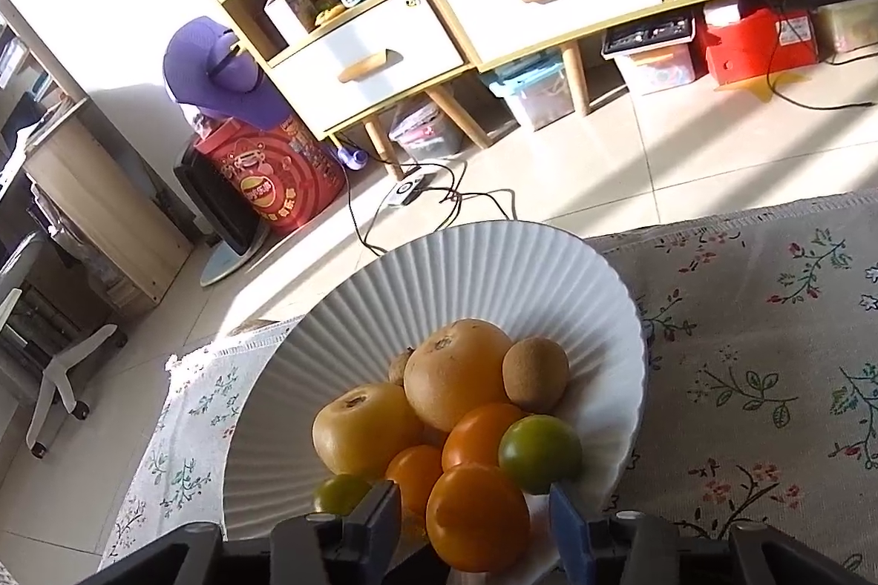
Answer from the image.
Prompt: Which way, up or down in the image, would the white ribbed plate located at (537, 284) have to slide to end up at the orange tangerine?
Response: Down.

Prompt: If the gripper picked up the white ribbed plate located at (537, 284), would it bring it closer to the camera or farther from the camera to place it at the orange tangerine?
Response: Closer.

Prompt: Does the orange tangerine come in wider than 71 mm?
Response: No.

